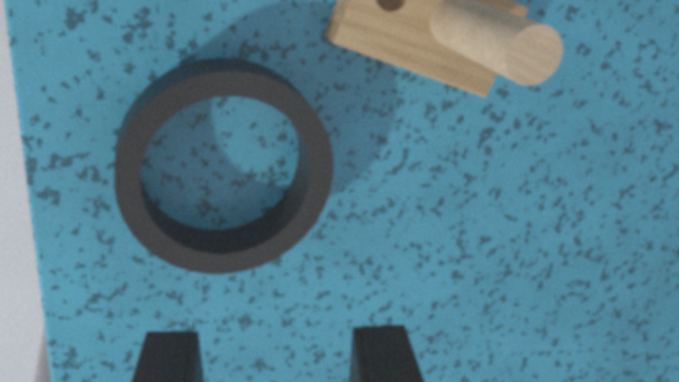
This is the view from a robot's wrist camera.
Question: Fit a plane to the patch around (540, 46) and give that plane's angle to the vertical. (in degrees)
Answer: 90 deg

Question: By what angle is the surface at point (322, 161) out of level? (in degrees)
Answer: 0 deg

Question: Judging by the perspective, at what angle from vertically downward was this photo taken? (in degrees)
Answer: 30 deg

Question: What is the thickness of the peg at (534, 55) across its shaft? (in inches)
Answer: 0.9 inches

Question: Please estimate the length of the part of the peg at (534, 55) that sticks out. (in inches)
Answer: 2.6 inches

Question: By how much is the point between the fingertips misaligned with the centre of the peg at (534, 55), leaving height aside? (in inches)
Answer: 4.8 inches

